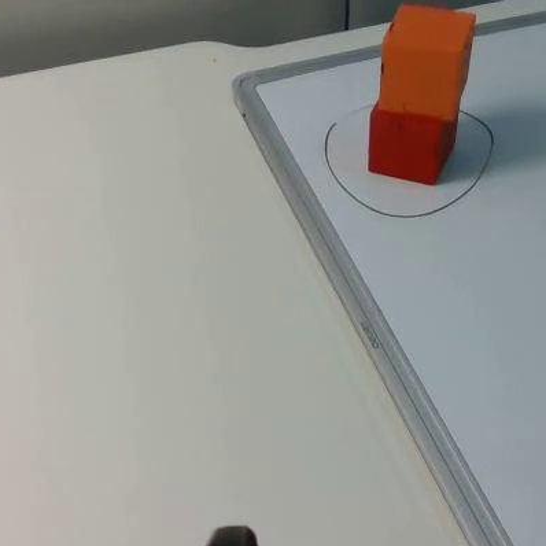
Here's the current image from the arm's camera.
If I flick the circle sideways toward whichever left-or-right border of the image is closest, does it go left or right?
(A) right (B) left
A
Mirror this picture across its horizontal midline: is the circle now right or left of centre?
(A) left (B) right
B
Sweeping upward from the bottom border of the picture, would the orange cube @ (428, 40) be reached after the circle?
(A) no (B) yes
B
